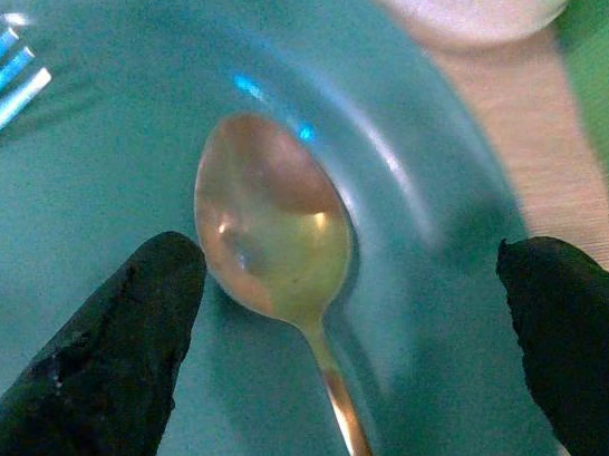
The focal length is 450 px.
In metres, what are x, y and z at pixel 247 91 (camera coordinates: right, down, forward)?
(-0.016, -0.037, 0.124)

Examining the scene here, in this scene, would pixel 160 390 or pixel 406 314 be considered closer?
pixel 160 390

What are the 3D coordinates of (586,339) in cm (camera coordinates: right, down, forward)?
(4.5, 1.8, 7.0)

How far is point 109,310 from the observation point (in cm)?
7.1

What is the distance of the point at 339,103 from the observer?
0.122m

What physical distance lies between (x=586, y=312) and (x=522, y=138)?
0.096 m

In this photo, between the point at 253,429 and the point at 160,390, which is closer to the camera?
the point at 160,390

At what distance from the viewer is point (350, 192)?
124mm

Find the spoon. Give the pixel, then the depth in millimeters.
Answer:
[272,242], 114 millimeters

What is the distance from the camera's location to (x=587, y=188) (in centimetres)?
15.2

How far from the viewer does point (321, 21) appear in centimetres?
11.7

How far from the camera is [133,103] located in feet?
0.383

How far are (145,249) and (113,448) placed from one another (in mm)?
37

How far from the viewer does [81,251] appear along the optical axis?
0.343 ft

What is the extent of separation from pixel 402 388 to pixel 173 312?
5.9cm

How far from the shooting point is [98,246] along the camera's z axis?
106 millimetres

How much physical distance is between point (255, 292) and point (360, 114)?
0.055 m

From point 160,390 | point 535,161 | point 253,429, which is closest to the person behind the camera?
point 160,390
